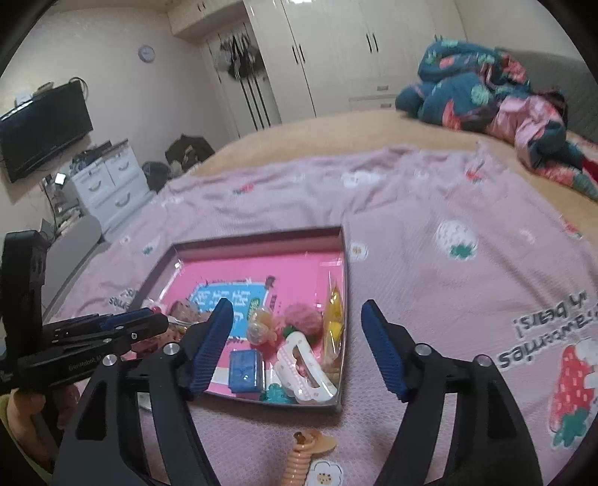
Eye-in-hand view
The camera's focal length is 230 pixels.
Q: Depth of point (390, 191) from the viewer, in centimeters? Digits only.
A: 39.6
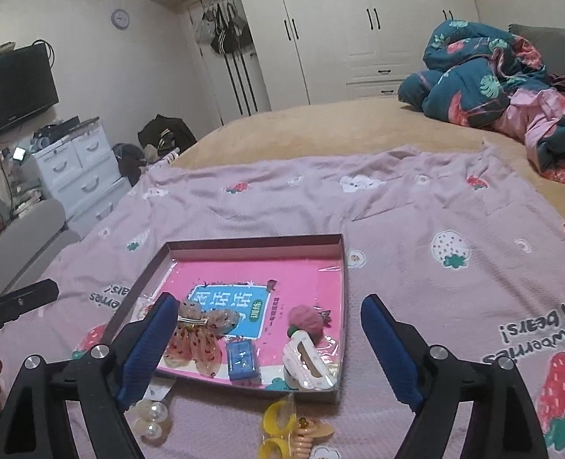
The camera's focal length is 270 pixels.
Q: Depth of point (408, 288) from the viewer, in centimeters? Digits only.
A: 29.7
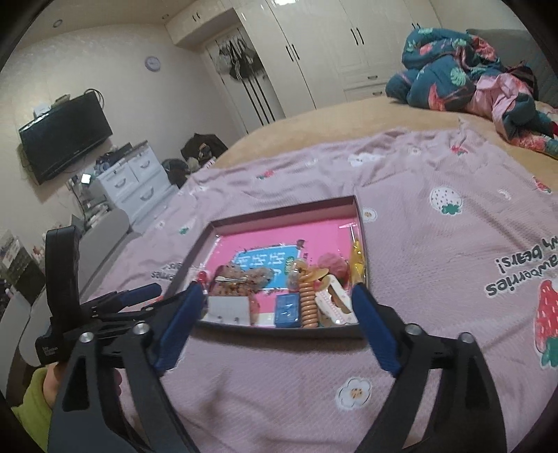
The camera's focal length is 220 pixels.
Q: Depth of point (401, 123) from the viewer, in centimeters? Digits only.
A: 66.2
